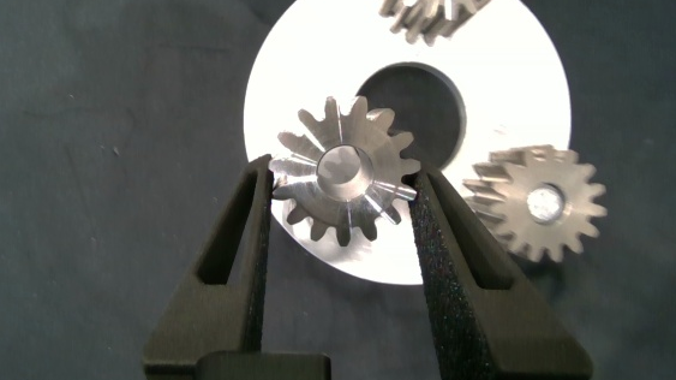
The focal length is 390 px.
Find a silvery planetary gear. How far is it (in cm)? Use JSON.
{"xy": [531, 201], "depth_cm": 14.5}
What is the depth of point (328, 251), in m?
0.174
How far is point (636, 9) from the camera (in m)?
0.175
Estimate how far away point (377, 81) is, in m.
0.175
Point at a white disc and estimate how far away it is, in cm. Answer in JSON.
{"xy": [331, 43], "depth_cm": 16.9}
